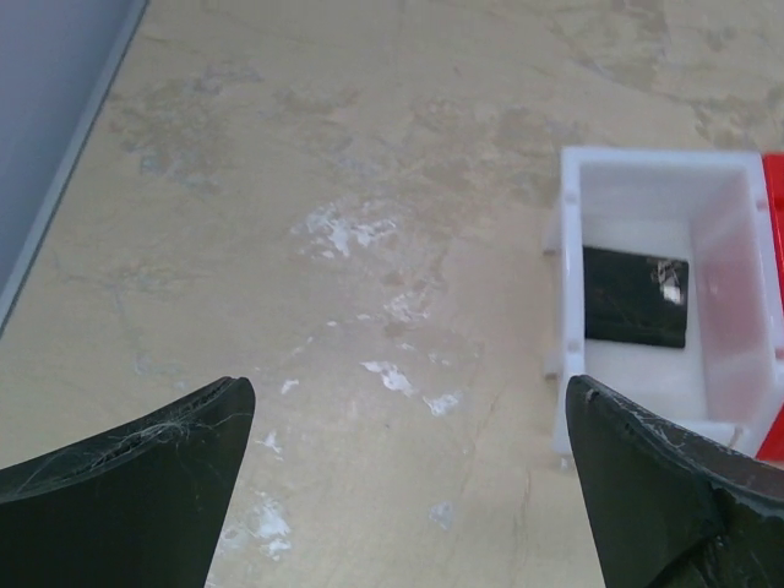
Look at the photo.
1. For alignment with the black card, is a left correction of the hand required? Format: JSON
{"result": false}
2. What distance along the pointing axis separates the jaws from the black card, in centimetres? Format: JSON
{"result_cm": 17.3}
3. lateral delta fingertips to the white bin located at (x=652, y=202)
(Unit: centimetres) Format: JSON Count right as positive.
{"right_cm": 15.6}
